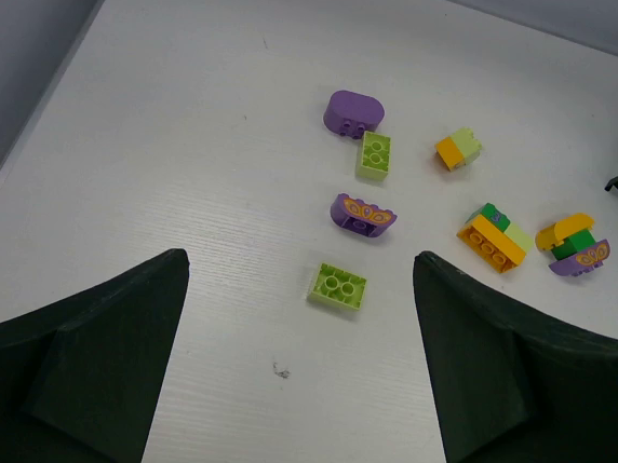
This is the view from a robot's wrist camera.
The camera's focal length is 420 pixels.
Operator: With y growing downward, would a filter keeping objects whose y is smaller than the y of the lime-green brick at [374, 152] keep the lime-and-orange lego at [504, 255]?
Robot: no
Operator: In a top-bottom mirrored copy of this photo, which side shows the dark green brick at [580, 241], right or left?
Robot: right
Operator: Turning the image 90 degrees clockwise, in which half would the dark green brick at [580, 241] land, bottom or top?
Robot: bottom
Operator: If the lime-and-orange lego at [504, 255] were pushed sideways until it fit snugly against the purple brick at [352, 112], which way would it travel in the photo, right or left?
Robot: left
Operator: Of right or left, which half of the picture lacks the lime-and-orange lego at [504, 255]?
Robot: left
